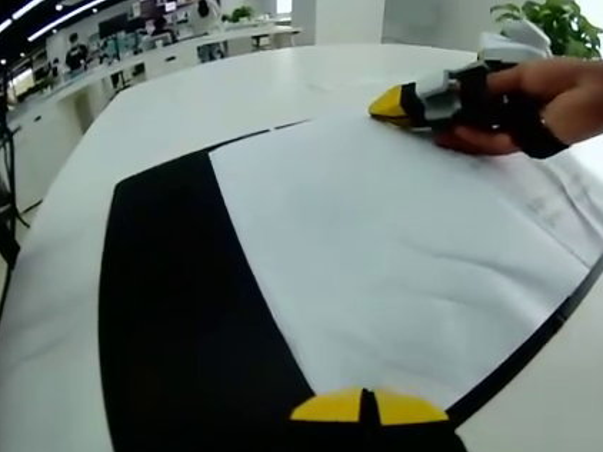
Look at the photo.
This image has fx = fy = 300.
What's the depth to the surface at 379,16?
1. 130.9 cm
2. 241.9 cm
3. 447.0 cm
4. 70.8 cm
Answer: 2.
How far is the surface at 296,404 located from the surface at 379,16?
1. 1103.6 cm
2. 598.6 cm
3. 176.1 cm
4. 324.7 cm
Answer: 4.
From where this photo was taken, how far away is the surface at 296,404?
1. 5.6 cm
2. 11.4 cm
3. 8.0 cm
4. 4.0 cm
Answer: 2.
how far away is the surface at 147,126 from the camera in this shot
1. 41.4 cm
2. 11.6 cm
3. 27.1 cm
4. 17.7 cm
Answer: 1.
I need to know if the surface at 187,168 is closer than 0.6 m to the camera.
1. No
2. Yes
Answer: 2.
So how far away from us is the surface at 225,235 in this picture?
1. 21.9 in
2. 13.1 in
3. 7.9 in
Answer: 3.
